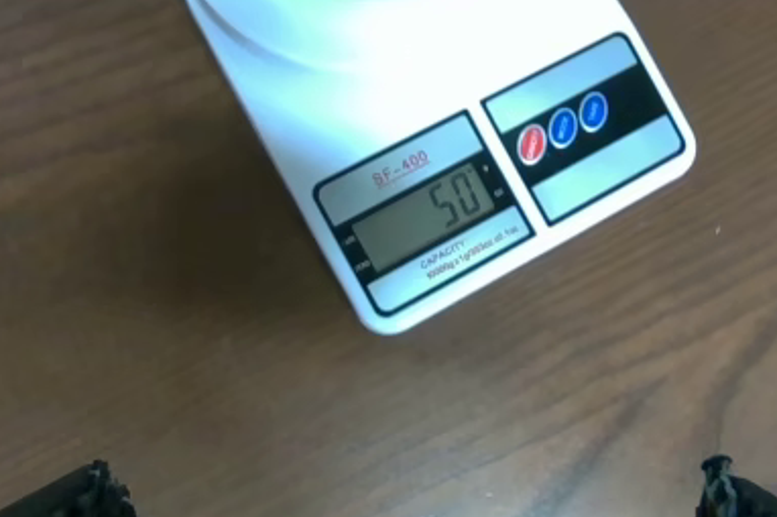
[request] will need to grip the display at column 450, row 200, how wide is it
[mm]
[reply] 20 millimeters.
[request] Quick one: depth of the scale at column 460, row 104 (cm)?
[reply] 25.2 centimeters.
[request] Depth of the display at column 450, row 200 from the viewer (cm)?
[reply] 24.9 centimeters.
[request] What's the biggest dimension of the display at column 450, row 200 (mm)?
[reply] 51 millimeters.
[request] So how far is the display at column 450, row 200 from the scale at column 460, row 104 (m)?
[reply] 0.037 meters.
